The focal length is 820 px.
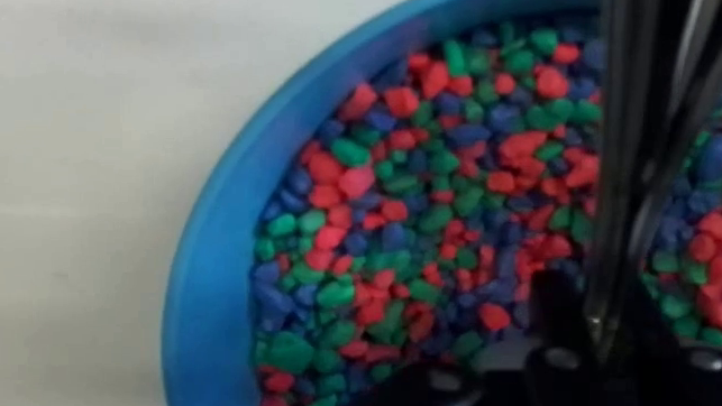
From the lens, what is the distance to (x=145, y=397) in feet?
0.82

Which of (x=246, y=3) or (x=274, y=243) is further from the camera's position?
(x=246, y=3)

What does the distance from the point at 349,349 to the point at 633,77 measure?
0.362ft

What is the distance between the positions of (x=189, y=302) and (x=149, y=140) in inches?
2.62

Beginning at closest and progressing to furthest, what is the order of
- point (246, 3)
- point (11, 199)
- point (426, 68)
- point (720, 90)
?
point (720, 90) < point (426, 68) < point (246, 3) < point (11, 199)

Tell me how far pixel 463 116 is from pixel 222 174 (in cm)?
5.2

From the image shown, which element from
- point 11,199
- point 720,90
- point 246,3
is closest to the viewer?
point 720,90

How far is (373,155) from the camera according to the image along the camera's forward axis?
0.17m

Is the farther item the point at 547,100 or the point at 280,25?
the point at 280,25

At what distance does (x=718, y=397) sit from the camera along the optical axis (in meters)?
0.11

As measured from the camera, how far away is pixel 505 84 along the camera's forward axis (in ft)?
0.55

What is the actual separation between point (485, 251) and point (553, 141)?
37 mm

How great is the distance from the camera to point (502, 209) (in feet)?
0.65

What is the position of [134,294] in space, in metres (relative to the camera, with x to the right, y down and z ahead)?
(-0.063, 0.026, 0.237)

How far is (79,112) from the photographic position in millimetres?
218

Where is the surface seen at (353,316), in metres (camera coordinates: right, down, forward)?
(-0.002, 0.027, 0.198)

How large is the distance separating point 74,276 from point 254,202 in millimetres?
88

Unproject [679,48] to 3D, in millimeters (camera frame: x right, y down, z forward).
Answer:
(43, -21, 109)

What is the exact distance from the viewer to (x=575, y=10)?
0.528 feet

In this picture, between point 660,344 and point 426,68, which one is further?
point 426,68

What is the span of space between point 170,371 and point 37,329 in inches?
3.61

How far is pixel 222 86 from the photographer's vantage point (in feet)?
0.70

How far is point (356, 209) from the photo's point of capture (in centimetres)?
17.9
